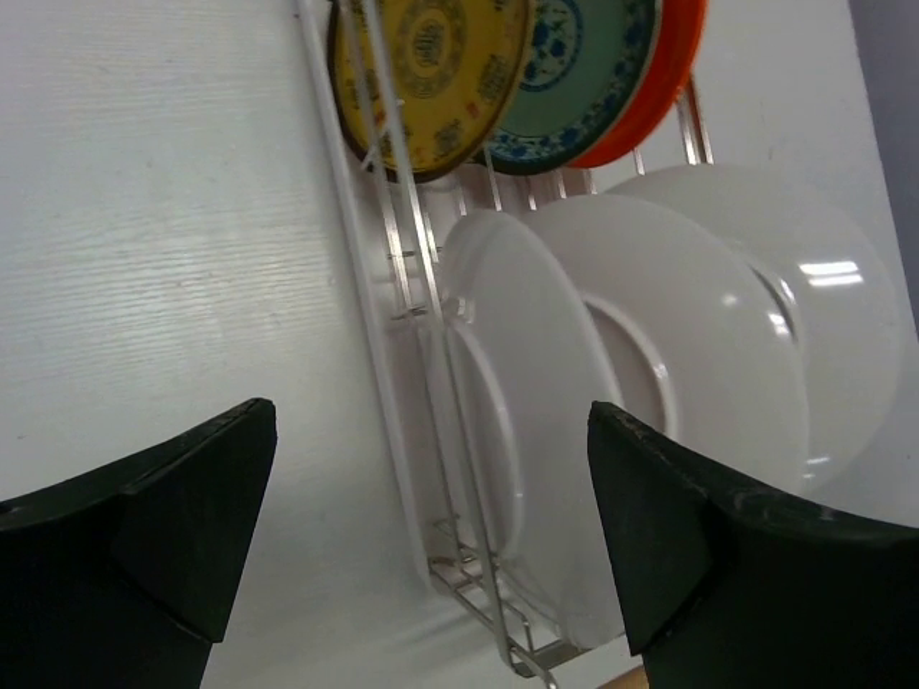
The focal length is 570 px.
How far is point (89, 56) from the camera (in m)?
0.32
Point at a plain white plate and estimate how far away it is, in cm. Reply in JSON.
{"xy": [812, 254], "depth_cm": 27.5}
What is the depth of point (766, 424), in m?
0.22
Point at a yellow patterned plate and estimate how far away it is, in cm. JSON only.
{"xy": [457, 50], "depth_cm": 28.7}
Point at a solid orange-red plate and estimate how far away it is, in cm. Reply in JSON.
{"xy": [675, 29], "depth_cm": 27.6}
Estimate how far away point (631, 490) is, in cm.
11.2
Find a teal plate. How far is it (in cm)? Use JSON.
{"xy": [592, 50], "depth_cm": 30.7}
